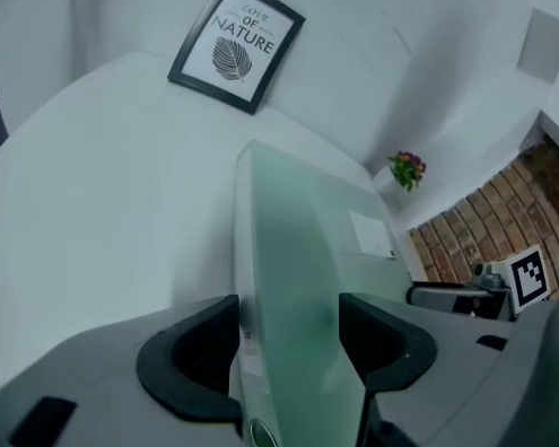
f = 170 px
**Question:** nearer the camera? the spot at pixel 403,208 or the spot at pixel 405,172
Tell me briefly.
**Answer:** Looks like the spot at pixel 405,172.

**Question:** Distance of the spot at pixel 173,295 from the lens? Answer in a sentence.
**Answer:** It's roughly 10.7cm from the lens.

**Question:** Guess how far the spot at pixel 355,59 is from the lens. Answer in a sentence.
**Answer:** It's about 24.2cm away.

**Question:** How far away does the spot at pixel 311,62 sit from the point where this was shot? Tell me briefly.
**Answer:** Close to 25.2cm.

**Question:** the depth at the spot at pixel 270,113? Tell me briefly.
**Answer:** Maybe 30.7cm.

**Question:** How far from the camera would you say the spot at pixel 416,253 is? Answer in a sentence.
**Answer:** That's 42.5cm.

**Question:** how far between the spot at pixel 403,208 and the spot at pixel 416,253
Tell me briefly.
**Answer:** 17.1cm

